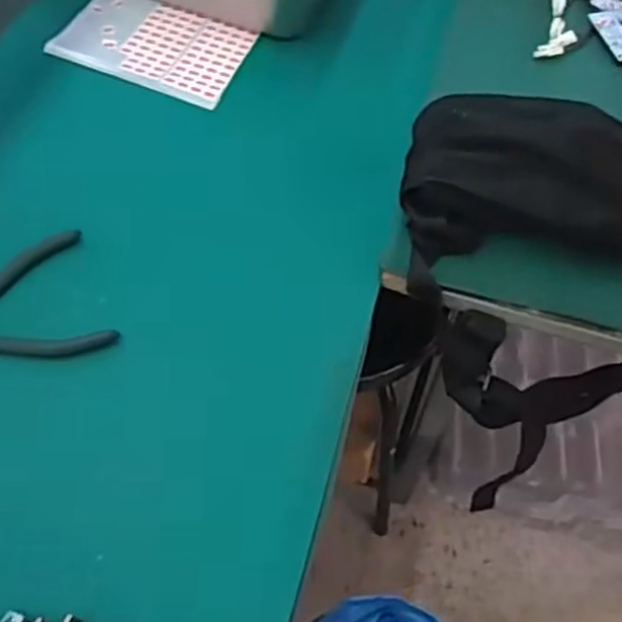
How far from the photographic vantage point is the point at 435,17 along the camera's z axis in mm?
622

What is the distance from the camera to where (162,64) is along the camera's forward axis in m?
0.599

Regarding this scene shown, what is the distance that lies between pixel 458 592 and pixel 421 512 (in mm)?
127

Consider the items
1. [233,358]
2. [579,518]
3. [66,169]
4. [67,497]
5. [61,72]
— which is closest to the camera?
[67,497]

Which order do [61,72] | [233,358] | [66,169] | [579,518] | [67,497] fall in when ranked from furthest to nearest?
[579,518] → [61,72] → [66,169] → [233,358] → [67,497]

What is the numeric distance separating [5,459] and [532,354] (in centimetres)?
69.9

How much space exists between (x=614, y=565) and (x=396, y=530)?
0.340 meters

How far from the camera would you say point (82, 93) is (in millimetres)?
575

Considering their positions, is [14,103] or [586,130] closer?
[586,130]

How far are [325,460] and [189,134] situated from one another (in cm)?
28.2

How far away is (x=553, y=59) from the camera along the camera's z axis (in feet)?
1.978

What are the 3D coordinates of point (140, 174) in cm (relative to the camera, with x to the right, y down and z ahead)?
(-12.8, -10.4, 53.5)

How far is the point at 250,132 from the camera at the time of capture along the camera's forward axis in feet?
1.840

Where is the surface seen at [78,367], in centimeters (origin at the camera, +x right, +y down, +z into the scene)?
(-14.6, 3.4, 46.3)

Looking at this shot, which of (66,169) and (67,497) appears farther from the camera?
(66,169)

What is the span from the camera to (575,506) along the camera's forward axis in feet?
2.773

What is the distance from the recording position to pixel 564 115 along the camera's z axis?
0.482m

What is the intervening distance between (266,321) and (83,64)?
28.8 cm

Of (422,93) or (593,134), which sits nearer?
(593,134)

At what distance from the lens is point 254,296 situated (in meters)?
0.493

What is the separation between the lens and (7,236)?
487 mm

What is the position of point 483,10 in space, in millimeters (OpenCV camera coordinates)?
(162, -282, 632)

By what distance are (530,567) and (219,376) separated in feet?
2.740
